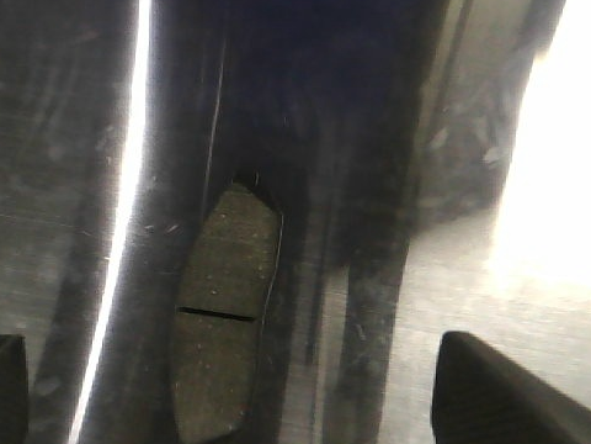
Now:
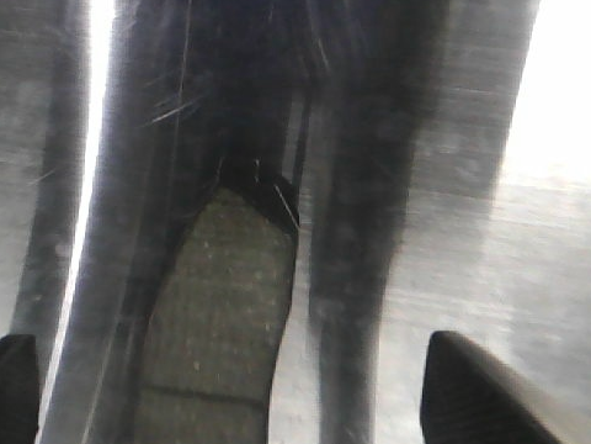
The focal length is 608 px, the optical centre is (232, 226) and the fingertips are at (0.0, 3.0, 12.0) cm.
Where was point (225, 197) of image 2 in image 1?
[236, 187]
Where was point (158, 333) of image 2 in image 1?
[190, 271]
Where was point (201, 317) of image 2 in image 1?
[218, 260]
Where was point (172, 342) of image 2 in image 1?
[199, 276]
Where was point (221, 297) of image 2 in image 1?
[231, 248]
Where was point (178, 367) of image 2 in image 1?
[201, 293]
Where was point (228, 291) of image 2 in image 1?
[236, 244]
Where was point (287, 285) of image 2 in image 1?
[275, 241]
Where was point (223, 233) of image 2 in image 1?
[234, 209]
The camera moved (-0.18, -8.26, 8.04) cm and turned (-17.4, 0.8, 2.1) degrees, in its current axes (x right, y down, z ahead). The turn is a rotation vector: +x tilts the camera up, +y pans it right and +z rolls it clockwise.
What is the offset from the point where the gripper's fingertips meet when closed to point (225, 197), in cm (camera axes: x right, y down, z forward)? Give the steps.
In image 1: (236, 187)
Lens distortion: small
With the camera's turn undone = (236, 187) rotated by (17.4, -0.8, -2.1) degrees = (222, -8)
Shift in y = -8 − 197 = -205 px
Pixels from centre = -8 − 226 = -234 px
Depth = (focal length × move down − pixels from centre × move ahead) / shift = (608 × (-8.26) − (-234) × 8.04) / (-205) = (-5022.08 − (-1881.36)) / (-205) = -3140.72 / (-205) = 15.3 cm
Right of the camera = (x − centre x) × depth / focal length = (225 − 232) × 15.3 / 608 = -0.2 cm
Down from the camera = (y − centre y) × depth / focal length = (197 − 226) × 15.3 / 608 = -0.7 cm
Offset = (right, down, depth) − fingertips = (-0.2, -0.7, 15.3) − (0.0, 3.0, 12.0) = (-0.2, -3.7, 3.3) cm
Between the fingers? no
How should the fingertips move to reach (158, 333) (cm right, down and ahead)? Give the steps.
In image 1: (190, 271)
Lens distortion: small
With the camera's turn undone = (190, 271) rotated by (17.4, -0.8, -2.1) degrees = (179, 85)
Shift in y = 85 − 333 = -248 px
Pixels from centre = 85 − 226 = -141 px
Depth = (focal length × move down − pixels from centre × move ahead) / shift = (608 × (-8.26) − (-141) × 8.04) / (-248) = (-5022.08 − (-1133.64)) / (-248) = -3888.44 / (-248) = 15.7 cm
Right of the camera = (x − centre x) × depth / focal length = (158 − 232) × 15.7 / 608 = -1.9 cm
Down from the camera = (y − centre y) × depth / focal length = (333 − 226) × 15.7 / 608 = 2.8 cm
Offset = (right, down, depth) − fingertips = (-1.9, 2.8, 15.7) − (0.0, 3.0, 12.0) = (-1.9, -0.2, 3.7) cm
Between the fingers? no
